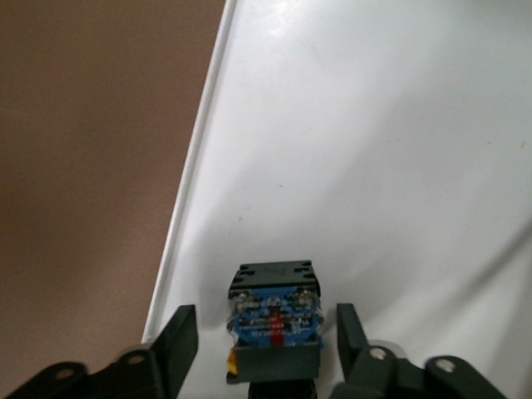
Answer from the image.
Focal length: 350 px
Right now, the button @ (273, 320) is 3 centimeters from the gripper tips.
